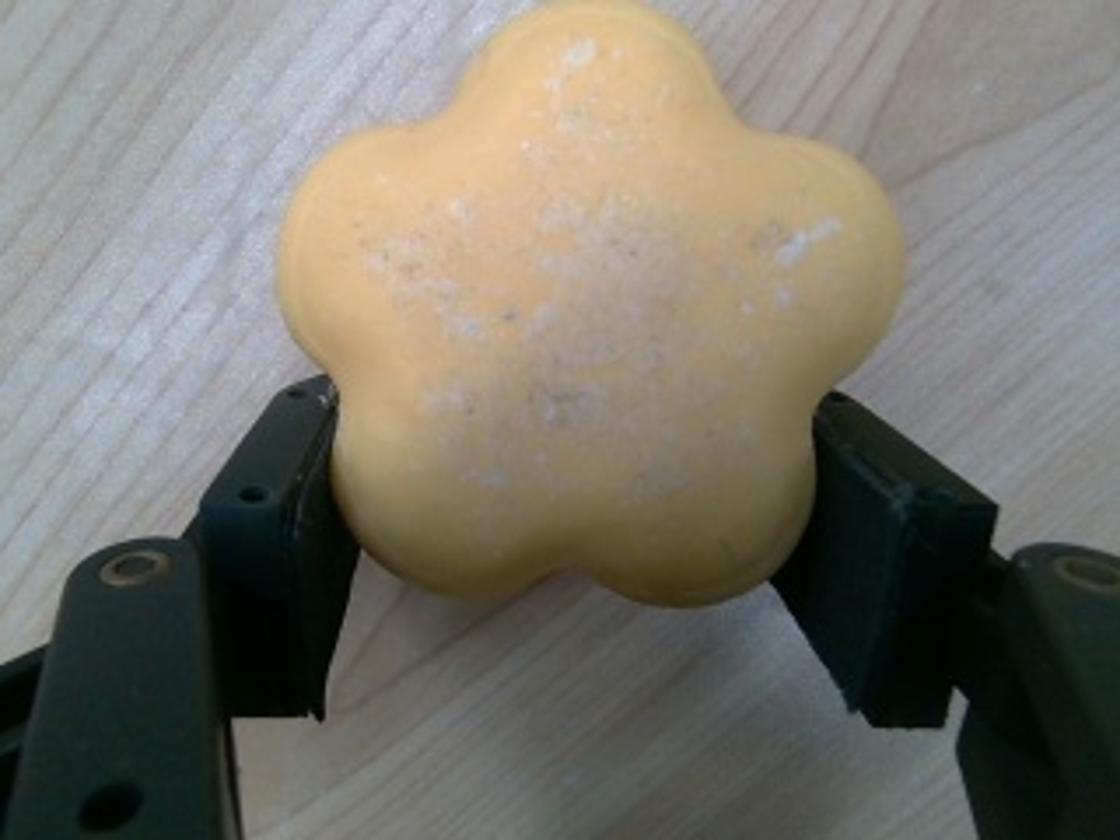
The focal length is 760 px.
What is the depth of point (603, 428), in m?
0.072
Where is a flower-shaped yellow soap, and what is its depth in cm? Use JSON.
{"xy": [589, 271], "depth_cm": 6.9}
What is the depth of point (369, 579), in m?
0.117
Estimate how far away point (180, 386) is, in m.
0.112
